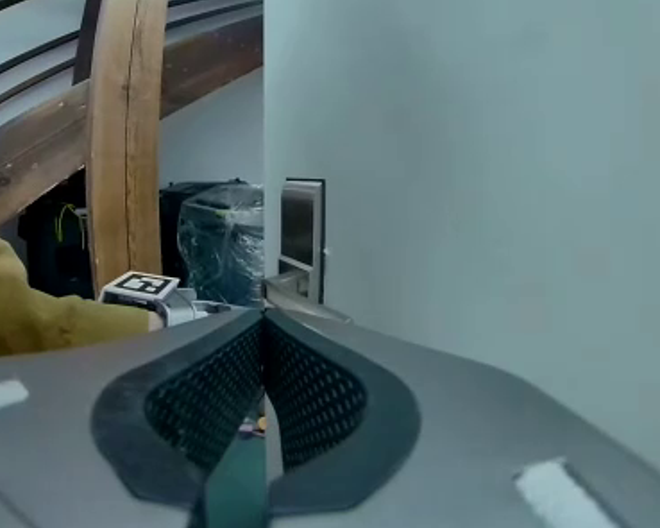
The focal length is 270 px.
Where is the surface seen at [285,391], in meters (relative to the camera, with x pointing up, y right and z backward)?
(-0.049, -0.015, -0.104)

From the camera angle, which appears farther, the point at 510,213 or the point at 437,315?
the point at 437,315

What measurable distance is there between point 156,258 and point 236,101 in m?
1.240

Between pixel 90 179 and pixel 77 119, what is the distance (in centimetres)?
18.8

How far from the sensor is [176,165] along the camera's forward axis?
1232 millimetres

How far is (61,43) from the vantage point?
741 millimetres

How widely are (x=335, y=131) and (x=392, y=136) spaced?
0.212 ft

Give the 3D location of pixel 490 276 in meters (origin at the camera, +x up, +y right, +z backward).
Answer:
(-0.012, 0.100, -0.168)

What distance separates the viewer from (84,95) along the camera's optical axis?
372 millimetres

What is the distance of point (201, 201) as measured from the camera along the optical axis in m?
0.999

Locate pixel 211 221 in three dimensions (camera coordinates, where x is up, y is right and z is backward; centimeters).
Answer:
(15.4, -45.6, -97.7)

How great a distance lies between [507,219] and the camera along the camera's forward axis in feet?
0.510

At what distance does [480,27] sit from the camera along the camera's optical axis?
0.129 metres

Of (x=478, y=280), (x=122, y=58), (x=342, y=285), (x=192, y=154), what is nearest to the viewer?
(x=478, y=280)

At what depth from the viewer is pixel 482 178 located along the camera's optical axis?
0.527ft

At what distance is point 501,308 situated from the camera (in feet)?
0.545

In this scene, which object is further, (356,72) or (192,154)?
(192,154)

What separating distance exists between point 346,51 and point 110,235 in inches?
21.80

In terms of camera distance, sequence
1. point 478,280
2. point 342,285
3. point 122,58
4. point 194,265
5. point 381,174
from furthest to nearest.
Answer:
point 194,265
point 122,58
point 342,285
point 381,174
point 478,280

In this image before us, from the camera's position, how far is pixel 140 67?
360 mm

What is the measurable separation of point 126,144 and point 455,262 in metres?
0.584

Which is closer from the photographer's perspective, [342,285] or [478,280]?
[478,280]

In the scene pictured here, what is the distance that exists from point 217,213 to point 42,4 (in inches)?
76.40
